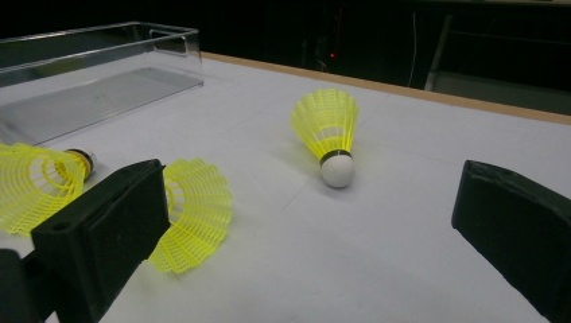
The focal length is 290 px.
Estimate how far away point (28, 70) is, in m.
0.261
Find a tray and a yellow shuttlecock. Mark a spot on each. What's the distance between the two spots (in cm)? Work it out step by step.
Tray: at (82, 74), depth ≈ 29.9 cm
Yellow shuttlecock: at (326, 111), depth ≈ 25.2 cm
Gap in the image plane ≈ 24.8 cm
Depth gap = 29.9 − 25.2 = 4.7 cm
Distance = √(gap in the image plane² + depth gap²) = √(24.8² + 4.7²) = 25.2 cm
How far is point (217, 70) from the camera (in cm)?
50.7
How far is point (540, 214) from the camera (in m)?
0.065
